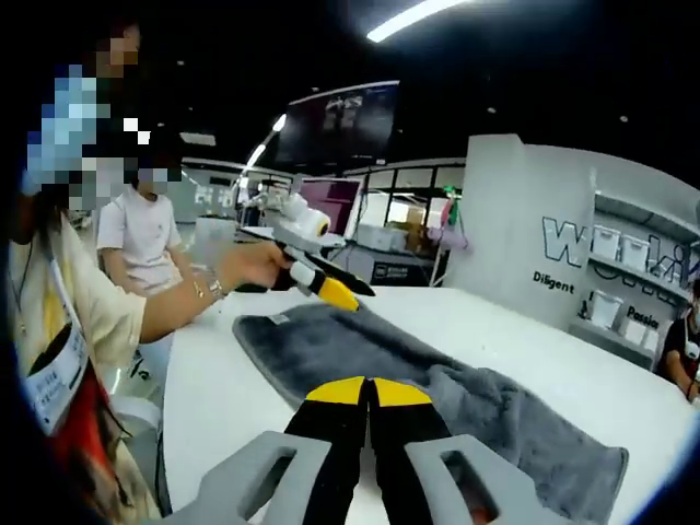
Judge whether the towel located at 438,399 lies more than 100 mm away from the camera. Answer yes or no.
Yes
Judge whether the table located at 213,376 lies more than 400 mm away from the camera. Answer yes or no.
No
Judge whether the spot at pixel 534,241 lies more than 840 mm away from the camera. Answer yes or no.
Yes
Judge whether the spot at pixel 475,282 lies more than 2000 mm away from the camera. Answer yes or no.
Yes
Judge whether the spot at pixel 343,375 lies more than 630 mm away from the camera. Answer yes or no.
No
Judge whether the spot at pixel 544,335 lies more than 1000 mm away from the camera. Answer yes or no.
No
